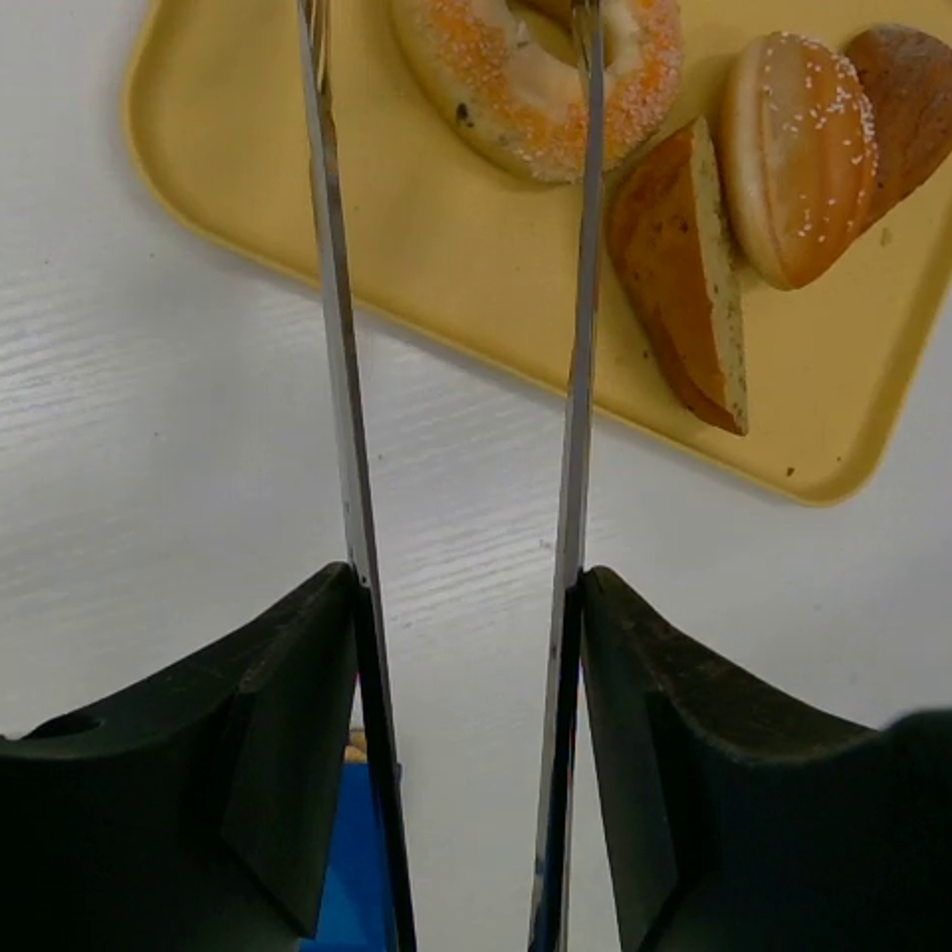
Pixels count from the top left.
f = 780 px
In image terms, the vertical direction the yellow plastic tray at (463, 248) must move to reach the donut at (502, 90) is up.
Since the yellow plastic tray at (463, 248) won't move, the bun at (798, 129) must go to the left in the image to meet it.
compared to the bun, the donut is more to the left in this shot.
